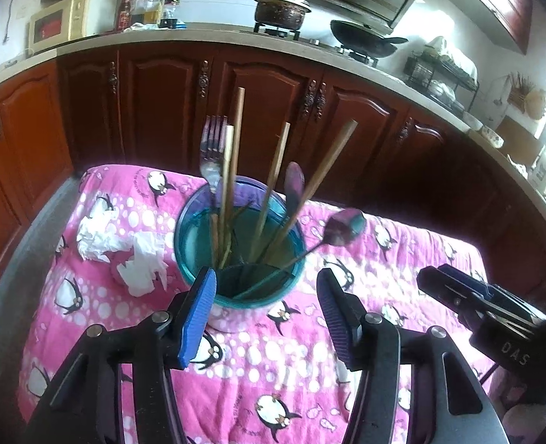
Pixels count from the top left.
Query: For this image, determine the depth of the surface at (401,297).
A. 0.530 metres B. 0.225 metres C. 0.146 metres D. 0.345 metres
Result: D.
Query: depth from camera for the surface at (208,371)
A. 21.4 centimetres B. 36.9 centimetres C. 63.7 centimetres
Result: A.
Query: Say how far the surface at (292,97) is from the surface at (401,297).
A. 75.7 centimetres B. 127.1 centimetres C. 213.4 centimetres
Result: A.
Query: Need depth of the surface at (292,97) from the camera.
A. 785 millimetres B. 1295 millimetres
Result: A.
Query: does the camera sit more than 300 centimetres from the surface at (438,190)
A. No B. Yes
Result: A.
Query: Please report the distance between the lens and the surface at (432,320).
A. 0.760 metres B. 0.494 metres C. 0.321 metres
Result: C.
